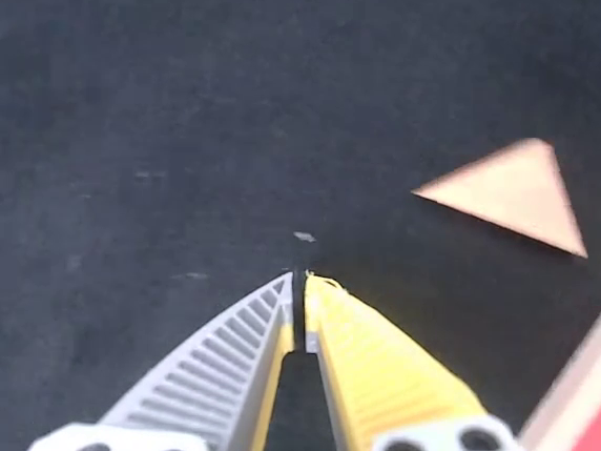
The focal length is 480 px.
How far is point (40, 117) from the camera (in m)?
0.123
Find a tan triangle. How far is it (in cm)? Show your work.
Position in the image: (514, 196)
Opposite edges: (499, 225), (532, 139)
Size in pixels = √((532 − 499)² + (225 − 139)²) = 92 px
Actual size ≈ 2.5 cm
Distance = focal length × actual size ÷ size in pixels = 480 × 2.5 ÷ 92 = 13.0 cm
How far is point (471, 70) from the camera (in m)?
0.127
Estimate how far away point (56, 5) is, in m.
0.120
